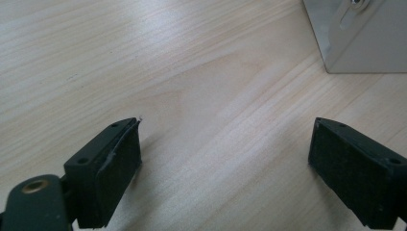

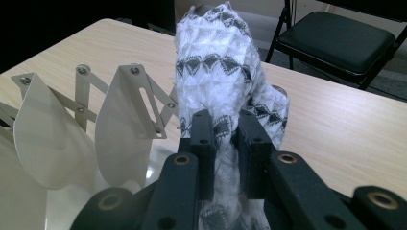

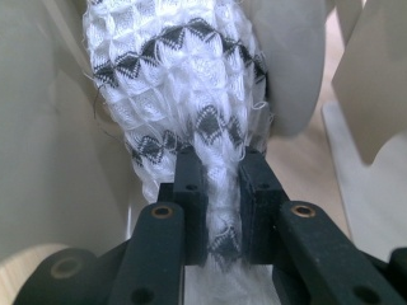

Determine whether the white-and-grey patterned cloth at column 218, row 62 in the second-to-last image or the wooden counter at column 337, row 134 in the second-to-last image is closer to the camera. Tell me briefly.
The white-and-grey patterned cloth.
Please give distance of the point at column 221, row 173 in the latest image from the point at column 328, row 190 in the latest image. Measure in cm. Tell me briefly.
It comes to 13.3 centimetres.
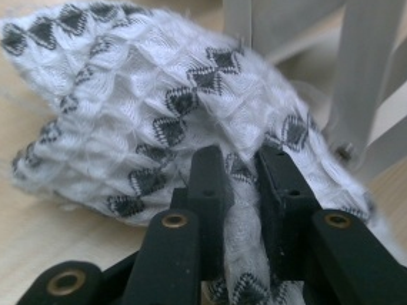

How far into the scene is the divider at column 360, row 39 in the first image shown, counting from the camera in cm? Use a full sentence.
The divider at column 360, row 39 in the first image shown sits about 10.5 centimetres away.
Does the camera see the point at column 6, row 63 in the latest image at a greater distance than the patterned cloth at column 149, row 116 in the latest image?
yes
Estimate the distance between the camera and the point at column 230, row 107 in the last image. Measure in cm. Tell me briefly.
The depth is 8.8 centimetres.
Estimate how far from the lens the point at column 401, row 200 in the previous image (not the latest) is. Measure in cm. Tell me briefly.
18.6 centimetres or so.
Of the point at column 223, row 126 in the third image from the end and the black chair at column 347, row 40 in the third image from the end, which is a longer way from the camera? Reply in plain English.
The black chair at column 347, row 40 in the third image from the end, by depth.
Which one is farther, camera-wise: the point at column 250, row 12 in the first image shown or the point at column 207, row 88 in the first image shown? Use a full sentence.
I'd go with the point at column 250, row 12 in the first image shown.
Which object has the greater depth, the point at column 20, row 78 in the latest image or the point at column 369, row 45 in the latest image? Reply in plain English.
The point at column 20, row 78 in the latest image, I'd say.
